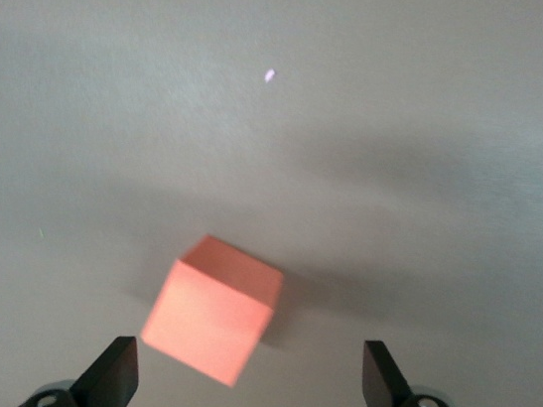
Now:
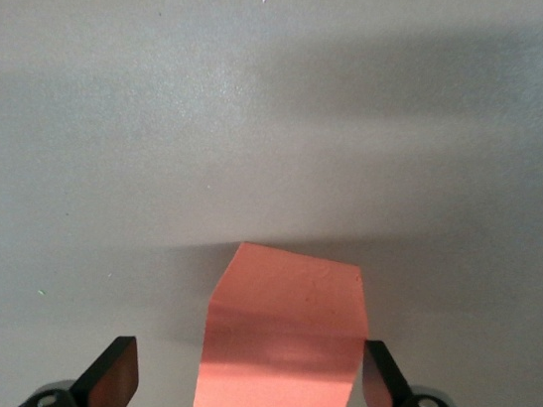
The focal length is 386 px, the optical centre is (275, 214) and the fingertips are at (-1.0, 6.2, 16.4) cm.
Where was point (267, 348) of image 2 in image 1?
[206, 304]
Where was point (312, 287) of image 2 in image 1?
[247, 275]
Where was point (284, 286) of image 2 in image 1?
[228, 269]
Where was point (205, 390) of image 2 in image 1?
[155, 325]
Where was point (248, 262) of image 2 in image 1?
[208, 247]
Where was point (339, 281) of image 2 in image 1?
[266, 277]
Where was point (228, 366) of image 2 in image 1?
[176, 311]
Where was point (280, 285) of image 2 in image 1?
[226, 268]
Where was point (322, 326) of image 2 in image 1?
[245, 297]
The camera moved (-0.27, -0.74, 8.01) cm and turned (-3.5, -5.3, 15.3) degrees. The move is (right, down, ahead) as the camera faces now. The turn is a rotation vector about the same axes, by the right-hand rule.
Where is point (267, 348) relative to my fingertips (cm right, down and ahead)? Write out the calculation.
In image 1: (206, 304)
Lens distortion: small
With the camera's turn undone = (206, 304) rotated by (3.5, 5.3, -15.3) degrees = (265, 289)
Shift in y = 289 - 348 = -59 px
Pixels from centre = 289 - 214 = 75 px
Depth = (focal length * move down - pixels from centre * move ahead) / shift = (386 * (-0.74) - 75 * 8.01) / (-59) = (-285.64 - 600.75) / (-59) = -886.39 / (-59) = 15.0 cm
Right of the camera = (x - centre x) * depth / focal length = (267 - 275) * 15.0 / 386 = -0.3 cm
Down from the camera = (y - centre y) * depth / focal length = (348 - 214) * 15.0 / 386 = 5.2 cm
Offset = (right, down, depth) - fingertips = (-0.3, 5.2, 15.0) - (-1.0, 6.2, 16.4) = (0.7, -1.0, -1.4) cm
Is that point where the fingertips would close? maybe
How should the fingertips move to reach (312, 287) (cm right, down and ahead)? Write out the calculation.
In image 1: (247, 275)
Lens distortion: small
With the camera's turn undone = (247, 275) rotated by (3.5, 5.3, -15.3) degrees = (296, 252)
Shift in y = 252 - 287 = -35 px
Pixels from centre = 252 - 214 = 38 px
Depth = (focal length * move down - pixels from centre * move ahead) / shift = (386 * (-0.74) - 38 * 8.01) / (-35) = (-285.64 - 304.38) / (-35) = -590.02 / (-35) = 16.9 cm
Right of the camera = (x - centre x) * depth / focal length = (312 - 275) * 16.9 / 386 = 1.6 cm
Down from the camera = (y - centre y) * depth / focal length = (287 - 214) * 16.9 / 386 = 3.2 cm
Offset = (right, down, depth) - fingertips = (1.6, 3.2, 16.9) - (-1.0, 6.2, 16.4) = (2.6, -3.0, 0.5) cm
Is that point where the fingertips would close? no
